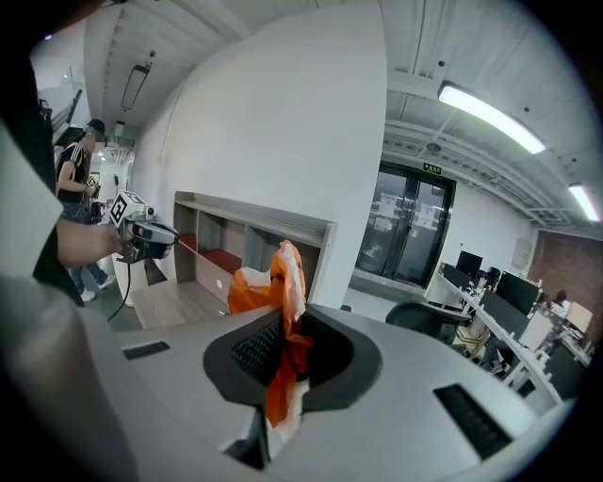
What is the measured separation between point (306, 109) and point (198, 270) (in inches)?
43.31

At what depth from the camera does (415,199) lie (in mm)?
2390

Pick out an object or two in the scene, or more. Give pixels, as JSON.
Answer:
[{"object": "orange-and-white wrapper", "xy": [274, 283]}]

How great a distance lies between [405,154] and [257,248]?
3.001 meters

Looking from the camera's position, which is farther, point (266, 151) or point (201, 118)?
point (201, 118)

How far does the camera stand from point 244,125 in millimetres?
568

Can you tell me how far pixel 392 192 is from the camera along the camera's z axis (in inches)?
101.78

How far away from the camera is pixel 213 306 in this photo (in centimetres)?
71.0

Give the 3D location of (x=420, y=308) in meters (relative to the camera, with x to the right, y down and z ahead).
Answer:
(0.434, 0.255, 0.379)

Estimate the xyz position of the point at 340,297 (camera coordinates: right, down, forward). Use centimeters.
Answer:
(15.4, 22.4, 48.0)

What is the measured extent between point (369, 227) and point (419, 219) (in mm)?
1082

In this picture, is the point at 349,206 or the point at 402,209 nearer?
the point at 349,206

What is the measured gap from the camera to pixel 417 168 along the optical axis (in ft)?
6.965

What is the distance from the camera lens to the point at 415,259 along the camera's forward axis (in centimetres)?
250.3

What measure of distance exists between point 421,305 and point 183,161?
1.604 meters

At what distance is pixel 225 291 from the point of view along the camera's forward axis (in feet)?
2.442

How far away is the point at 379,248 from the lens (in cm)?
282.1

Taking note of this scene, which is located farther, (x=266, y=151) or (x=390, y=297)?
(x=390, y=297)
